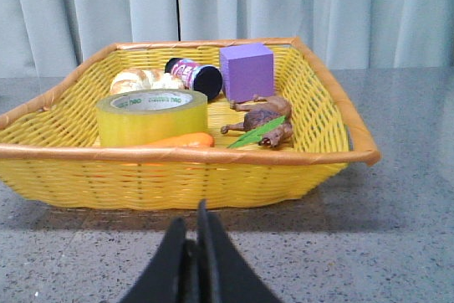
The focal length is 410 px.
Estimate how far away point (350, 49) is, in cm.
71.0
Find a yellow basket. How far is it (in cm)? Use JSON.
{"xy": [173, 178], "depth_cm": 28.4}
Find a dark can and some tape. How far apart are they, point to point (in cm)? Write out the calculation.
Dark can: pixel (193, 76), depth ≈ 52.5 cm
Tape: pixel (152, 116), depth ≈ 35.8 cm
Difference across the image ≈ 7.0 cm
Depth difference = 52.5 − 35.8 = 16.7 cm
Distance = √(difference across the image² + depth difference²) = √(7.0² + 16.7²) = 18.1 cm
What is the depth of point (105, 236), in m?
0.297
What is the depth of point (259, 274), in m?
0.250
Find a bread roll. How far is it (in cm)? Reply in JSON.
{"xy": [136, 79], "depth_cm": 51.0}
